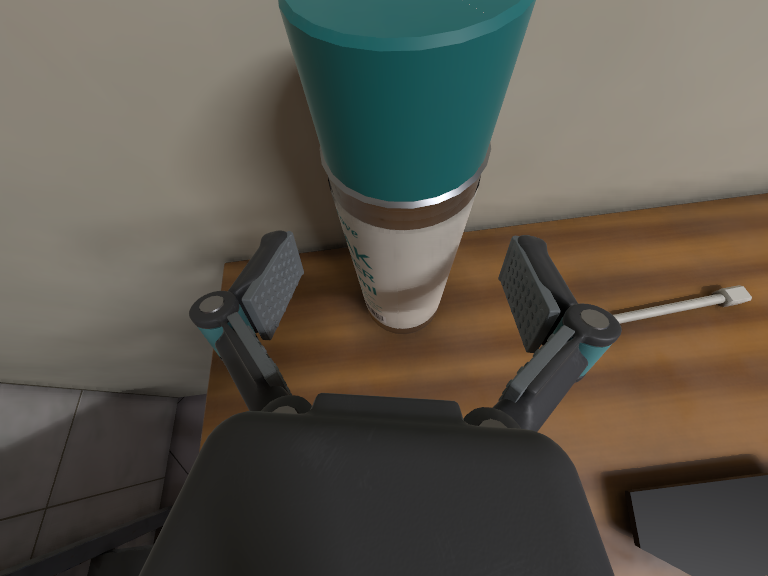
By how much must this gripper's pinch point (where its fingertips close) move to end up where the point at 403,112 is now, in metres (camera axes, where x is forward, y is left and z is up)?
(-0.067, 0.002, 0.026)

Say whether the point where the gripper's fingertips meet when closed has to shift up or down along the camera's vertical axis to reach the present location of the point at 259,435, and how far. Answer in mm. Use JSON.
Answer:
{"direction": "down", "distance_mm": 43}

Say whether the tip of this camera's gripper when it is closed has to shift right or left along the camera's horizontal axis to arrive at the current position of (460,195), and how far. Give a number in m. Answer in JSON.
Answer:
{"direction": "right", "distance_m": 0.020}

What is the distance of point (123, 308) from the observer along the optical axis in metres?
0.37

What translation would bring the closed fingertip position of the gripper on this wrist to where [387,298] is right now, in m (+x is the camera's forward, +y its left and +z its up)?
(0.041, 0.005, -0.023)

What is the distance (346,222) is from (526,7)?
84 millimetres

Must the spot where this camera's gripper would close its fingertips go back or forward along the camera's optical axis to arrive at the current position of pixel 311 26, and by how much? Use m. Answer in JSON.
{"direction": "back", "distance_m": 0.075}

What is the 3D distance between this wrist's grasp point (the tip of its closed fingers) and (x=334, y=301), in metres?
0.14

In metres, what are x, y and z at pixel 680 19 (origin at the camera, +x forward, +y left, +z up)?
(0.145, -0.150, 0.136)

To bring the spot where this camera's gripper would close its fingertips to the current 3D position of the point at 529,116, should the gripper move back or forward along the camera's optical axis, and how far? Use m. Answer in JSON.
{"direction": "forward", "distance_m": 0.049}

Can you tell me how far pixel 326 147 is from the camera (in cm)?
9.2

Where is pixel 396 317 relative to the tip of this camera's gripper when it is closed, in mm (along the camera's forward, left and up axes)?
(72, -2, -37)

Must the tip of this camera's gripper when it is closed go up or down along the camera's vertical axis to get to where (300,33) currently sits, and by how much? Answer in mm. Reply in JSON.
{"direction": "up", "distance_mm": 40}

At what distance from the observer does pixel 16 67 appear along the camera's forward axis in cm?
13.2

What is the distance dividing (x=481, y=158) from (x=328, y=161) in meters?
0.05

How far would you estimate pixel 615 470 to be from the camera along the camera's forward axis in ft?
0.66

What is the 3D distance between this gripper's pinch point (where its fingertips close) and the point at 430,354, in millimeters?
133

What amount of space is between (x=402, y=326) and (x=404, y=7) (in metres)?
0.19

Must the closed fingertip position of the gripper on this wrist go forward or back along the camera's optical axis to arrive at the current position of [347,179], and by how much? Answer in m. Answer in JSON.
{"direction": "back", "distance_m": 0.038}

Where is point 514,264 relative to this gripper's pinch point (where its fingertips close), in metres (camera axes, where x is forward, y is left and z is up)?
(-0.017, -0.047, -0.006)
